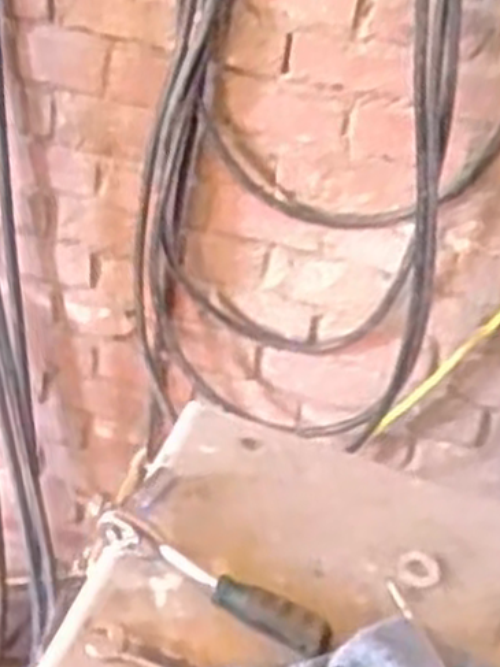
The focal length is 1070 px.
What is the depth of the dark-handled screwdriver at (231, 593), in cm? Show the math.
Edge pixels: (103, 517), (329, 647)
Physical span across the line of sight: about 15.3 cm
Apparent span = sqrt((329 - 103)^2 + (647 - 517)^2) = 261 px
Distance = focal length * physical span / apparent span = 1070 * 15.3 / 261 = 62.7 cm
